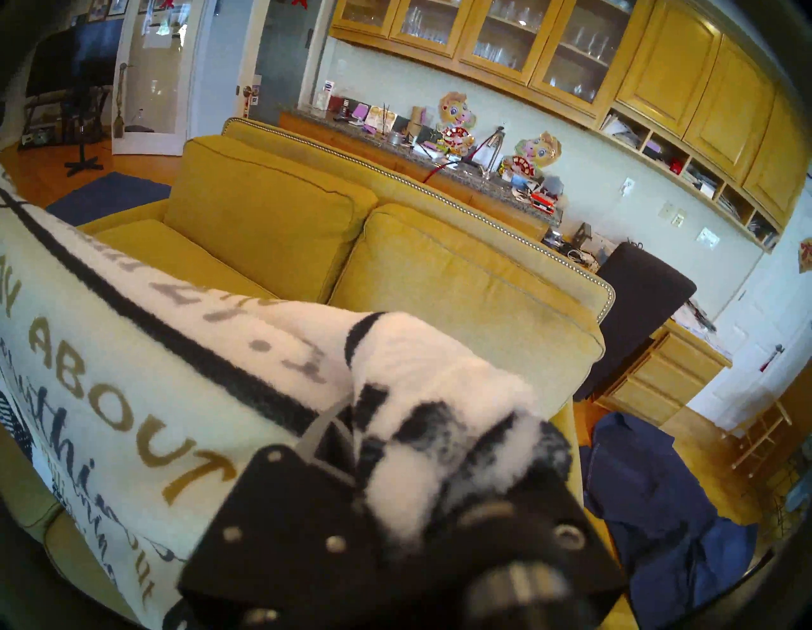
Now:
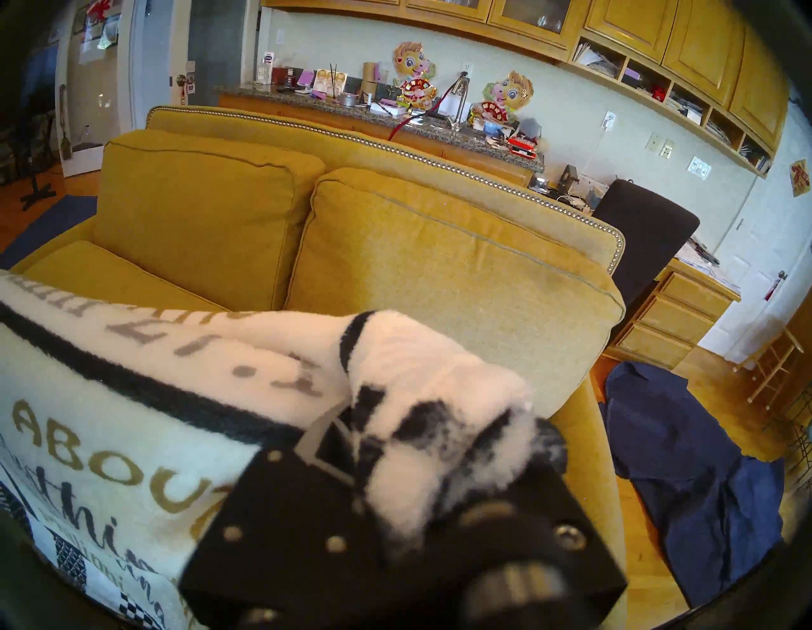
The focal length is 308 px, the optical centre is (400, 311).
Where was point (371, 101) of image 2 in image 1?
[415, 142]
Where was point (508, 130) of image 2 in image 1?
[533, 184]
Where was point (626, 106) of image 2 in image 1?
[645, 175]
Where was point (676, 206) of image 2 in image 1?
[674, 270]
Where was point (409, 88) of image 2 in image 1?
[449, 134]
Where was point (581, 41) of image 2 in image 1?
[611, 112]
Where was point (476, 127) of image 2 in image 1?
[504, 178]
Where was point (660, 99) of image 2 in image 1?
[677, 172]
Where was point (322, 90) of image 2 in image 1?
[373, 125]
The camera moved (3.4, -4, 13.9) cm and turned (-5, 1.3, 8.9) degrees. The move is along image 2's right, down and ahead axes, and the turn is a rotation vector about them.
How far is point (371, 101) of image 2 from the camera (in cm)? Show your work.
In image 1: (415, 142)
Lens distortion: too large to triangulate
Depth ≈ 152.6 cm
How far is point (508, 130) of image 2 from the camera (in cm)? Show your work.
In image 1: (533, 184)
Lens distortion: too large to triangulate
Depth ≈ 164.2 cm
